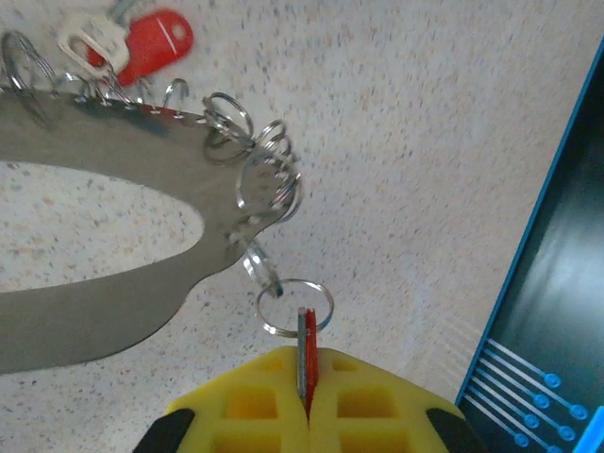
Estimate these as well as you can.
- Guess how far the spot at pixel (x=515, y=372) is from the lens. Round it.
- Measured from the camera, the spot at pixel (x=515, y=372) is 53 centimeters away.
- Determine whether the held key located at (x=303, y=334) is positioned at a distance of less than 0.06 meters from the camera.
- no
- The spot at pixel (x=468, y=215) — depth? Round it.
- The spot at pixel (x=468, y=215) lies at roughly 38 centimeters from the camera.
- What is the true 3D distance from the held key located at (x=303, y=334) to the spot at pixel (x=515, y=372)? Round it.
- The held key located at (x=303, y=334) and the spot at pixel (x=515, y=372) are 57 centimeters apart.
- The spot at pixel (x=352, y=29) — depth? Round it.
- The spot at pixel (x=352, y=29) sits 22 centimeters from the camera.
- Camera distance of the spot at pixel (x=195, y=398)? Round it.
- The depth of the spot at pixel (x=195, y=398) is 7 centimeters.
